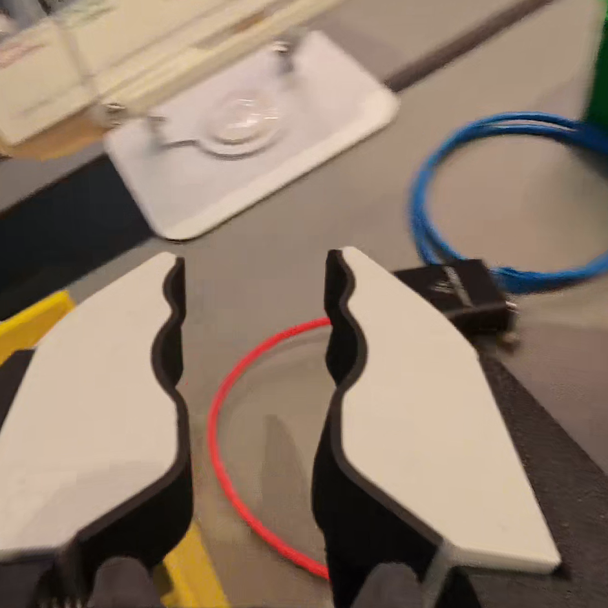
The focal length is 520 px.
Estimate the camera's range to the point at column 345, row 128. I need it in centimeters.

about 43.0 centimeters

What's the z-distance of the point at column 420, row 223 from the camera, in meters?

about 0.378 meters

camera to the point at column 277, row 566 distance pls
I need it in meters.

about 0.294 meters

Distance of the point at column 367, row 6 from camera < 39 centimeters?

no

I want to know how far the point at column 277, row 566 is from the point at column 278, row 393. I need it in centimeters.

about 10.0 centimeters

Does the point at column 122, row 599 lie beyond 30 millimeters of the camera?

yes

